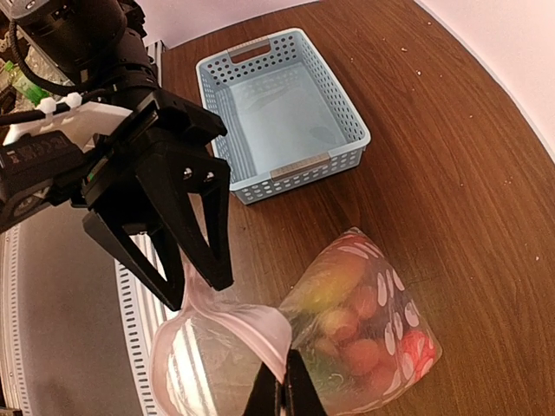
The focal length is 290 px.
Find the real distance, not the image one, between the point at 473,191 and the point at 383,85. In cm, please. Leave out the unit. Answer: 25.7
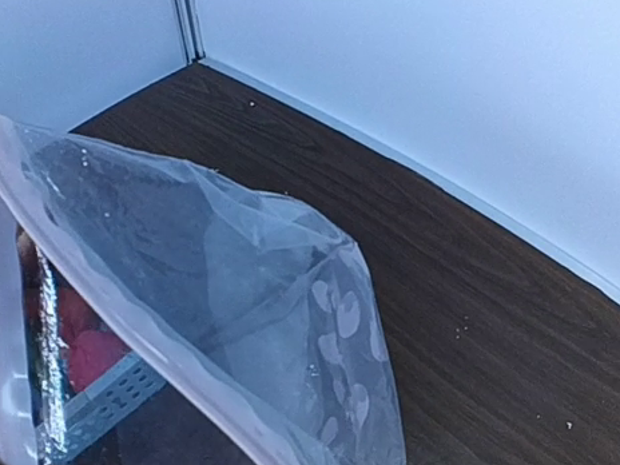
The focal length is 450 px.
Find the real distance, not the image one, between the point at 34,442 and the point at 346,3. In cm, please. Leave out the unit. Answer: 54.5
